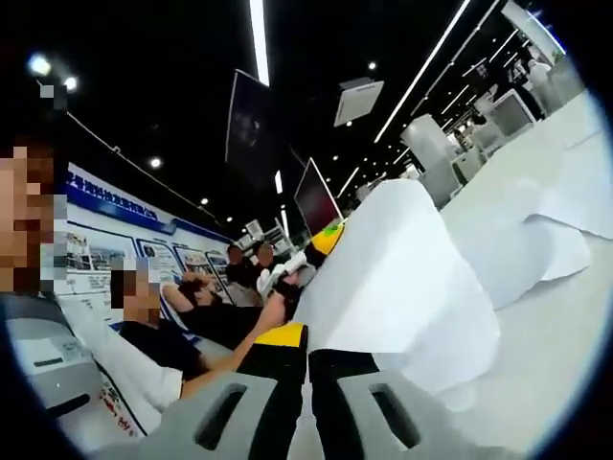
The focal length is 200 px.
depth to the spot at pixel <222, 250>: 446.2 centimeters
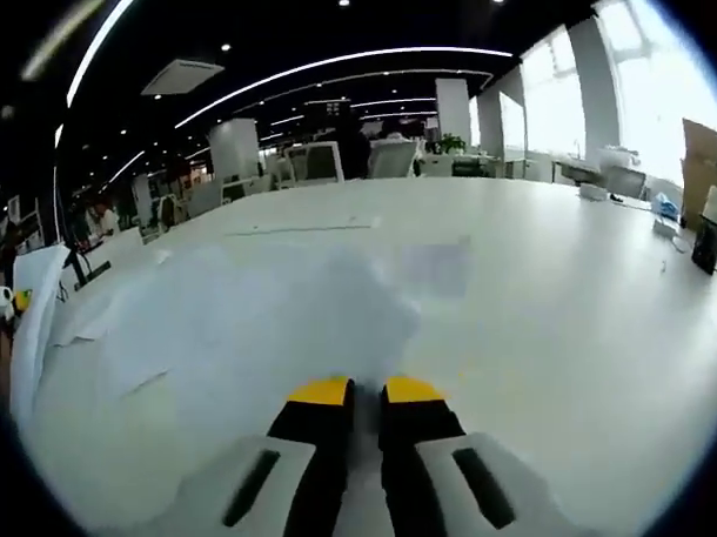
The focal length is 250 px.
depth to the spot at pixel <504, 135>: 148.5 centimeters
